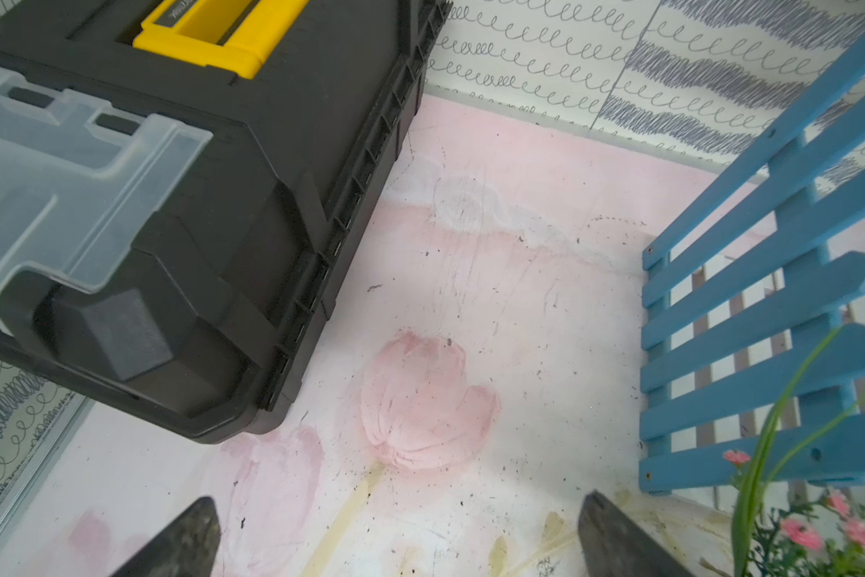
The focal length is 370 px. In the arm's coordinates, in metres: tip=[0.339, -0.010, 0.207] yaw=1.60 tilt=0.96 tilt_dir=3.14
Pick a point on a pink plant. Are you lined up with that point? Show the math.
Pink plant: pixel (798, 530)
Where the gripper would land, going straight down: (389, 517)
Offset right in the image: about 0.141 m
Offset up in the image: about -0.005 m
Image right, in the arm's axes = (cos(yaw), sin(yaw)) = (cos(1.60), sin(1.60)) = (-0.029, 1.000)
Image up, in the arm's axes = (-sin(yaw), cos(yaw)) = (-1.000, -0.029)
Move = offset right * image right + offset up * image up = 0.141 * (-0.029, 1.000) + (-0.005) * (-1.000, -0.029) = (0.001, 0.141) m
Target = tip + move = (0.339, -0.010) + (0.001, 0.141) = (0.340, 0.131) m
Distance to move = sqrt(0.001^2 + 0.141^2) = 0.141 m
Lined up (within 0.02 m)? 0.141 >= 0.02, so no
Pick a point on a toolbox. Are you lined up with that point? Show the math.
Toolbox: pixel (139, 161)
Where the gripper would land, going straight down: (389, 517)
Offset right in the image: about -0.109 m
Offset up in the image: about 0.124 m
Image right, in the arm's axes = (cos(yaw), sin(yaw)) = (cos(1.60), sin(1.60)) = (-0.029, 1.000)
Image up, in the arm's axes = (-sin(yaw), cos(yaw)) = (-1.000, -0.029)
Move = offset right * image right + offset up * image up = -0.109 * (-0.029, 1.000) + 0.124 * (-1.000, -0.029) = (-0.121, -0.113) m
Target = tip + move = (0.339, -0.010) + (-0.121, -0.113) = (0.218, -0.123) m
Distance to move = sqrt((-0.121)^2 + (-0.113)^2) = 0.166 m
Lined up (within 0.02 m)? 0.166 >= 0.02, so no
